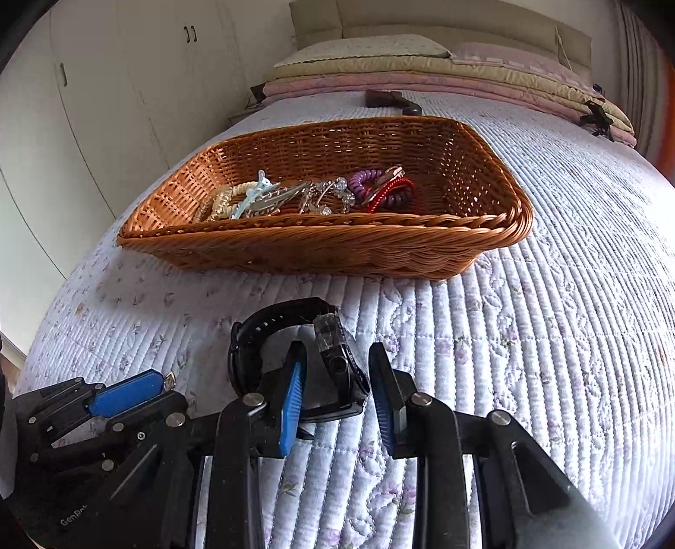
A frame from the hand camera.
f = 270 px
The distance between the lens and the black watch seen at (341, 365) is 4 inches.
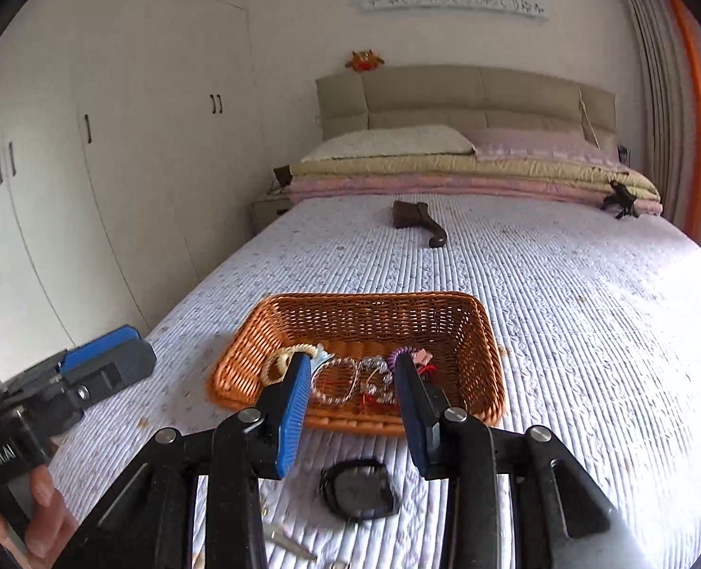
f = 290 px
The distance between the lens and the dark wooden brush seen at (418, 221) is 29 inches.
